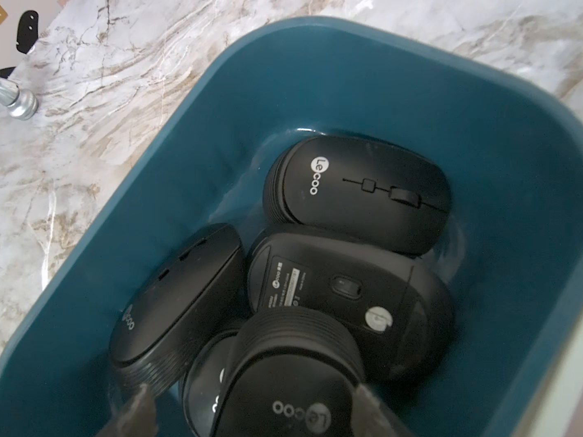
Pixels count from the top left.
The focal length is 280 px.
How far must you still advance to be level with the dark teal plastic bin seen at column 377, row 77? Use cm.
Roughly 8.3 centimetres
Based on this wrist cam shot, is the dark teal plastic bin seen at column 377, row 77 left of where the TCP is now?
No
